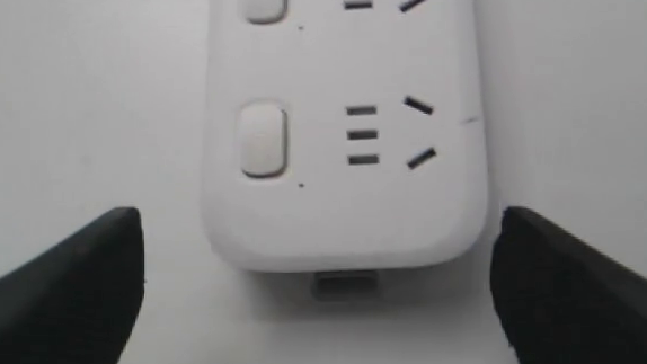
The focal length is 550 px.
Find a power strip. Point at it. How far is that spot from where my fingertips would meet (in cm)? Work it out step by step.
Where the fingertips would meet: at (324, 269), depth ≈ 12.0 cm
Power strip: at (345, 158), depth ≈ 13.6 cm
Ahead = object depth - fingertip depth = 13.6 - 12.0 = 1.6 cm
Right of the fingertips ≈ 0.5 cm
Down from the fingertips ≈ -2.3 cm
Total distance = √(ahead² + right² + down²) = √(1.6² + 0.5² + (-2.3)²) = 2.8 cm
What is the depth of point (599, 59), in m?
0.17
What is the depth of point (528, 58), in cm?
17.0
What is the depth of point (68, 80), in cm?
17.9
